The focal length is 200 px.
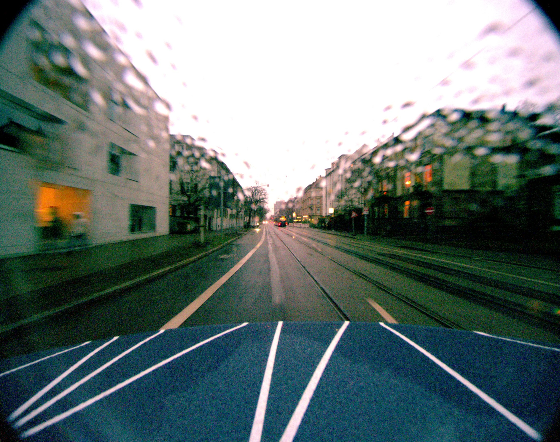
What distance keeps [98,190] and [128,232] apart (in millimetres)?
3385

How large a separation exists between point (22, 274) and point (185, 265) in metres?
4.42

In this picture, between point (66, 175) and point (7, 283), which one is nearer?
point (66, 175)

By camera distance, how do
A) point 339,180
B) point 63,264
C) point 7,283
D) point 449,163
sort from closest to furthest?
point 7,283
point 63,264
point 449,163
point 339,180

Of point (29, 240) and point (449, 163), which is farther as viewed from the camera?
point (449, 163)

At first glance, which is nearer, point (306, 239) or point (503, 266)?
point (503, 266)

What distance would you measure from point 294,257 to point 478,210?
24.0m

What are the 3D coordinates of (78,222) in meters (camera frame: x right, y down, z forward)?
(-8.98, -0.02, 8.74)

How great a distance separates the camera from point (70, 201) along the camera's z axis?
413 inches

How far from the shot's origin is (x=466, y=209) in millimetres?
21059

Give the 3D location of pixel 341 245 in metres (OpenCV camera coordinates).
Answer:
(4.21, 1.56, 13.78)

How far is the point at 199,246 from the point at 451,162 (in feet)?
84.8

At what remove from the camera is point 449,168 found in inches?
819

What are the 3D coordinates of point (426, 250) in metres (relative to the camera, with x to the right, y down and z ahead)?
(8.95, 1.70, 12.10)

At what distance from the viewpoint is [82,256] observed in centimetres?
886

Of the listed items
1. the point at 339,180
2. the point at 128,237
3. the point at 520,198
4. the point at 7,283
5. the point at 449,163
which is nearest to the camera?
the point at 7,283

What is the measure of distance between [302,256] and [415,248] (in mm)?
8743

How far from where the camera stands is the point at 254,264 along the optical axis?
7.76 meters

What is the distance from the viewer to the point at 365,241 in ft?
62.2

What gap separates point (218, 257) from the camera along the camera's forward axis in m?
9.54

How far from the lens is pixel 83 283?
17.3 feet

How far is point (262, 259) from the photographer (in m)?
8.63

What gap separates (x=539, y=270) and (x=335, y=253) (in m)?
7.47
